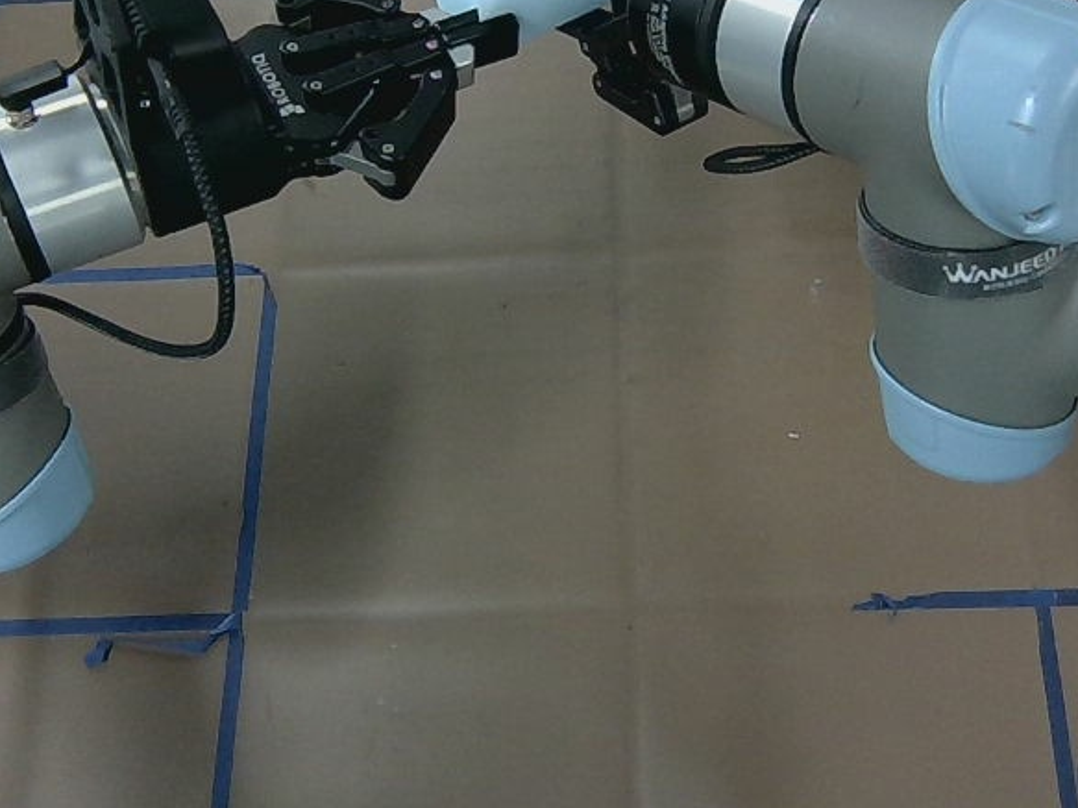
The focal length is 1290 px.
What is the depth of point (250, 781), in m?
0.76
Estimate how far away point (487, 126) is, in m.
0.94
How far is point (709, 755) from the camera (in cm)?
74.7
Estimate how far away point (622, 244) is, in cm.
89.0
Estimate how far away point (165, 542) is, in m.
0.82
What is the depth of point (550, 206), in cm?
90.4
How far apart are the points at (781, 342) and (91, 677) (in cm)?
48.0
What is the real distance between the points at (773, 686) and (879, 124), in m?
0.44
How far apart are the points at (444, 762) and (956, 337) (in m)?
0.45
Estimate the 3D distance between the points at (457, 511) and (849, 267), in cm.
30.6
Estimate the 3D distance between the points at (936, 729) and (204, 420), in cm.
49.7
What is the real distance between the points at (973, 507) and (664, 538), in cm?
19.2
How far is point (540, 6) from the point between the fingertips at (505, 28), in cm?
2.0
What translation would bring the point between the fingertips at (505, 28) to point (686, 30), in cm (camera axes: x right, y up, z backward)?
7.8, -1.9, 9.5
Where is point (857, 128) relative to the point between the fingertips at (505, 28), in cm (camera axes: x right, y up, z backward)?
13.2, -6.5, 15.9
